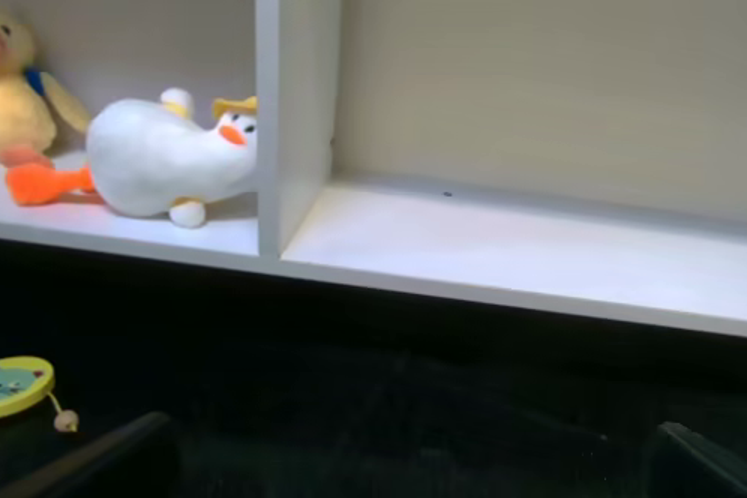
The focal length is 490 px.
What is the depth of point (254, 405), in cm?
31.5
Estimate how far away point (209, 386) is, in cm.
32.6
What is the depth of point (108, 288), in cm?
40.8
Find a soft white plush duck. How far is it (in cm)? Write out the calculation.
Location: (167, 165)
Opposite edges: (127, 214), (140, 101)
Apparent size = sqrt((140 - 127)**2 + (214 - 101)**2) = 114 px
True size ~ 7.4 cm
Distance = focal length * true size / apparent size = 490 * 7.4 / 114 = 31.8 cm
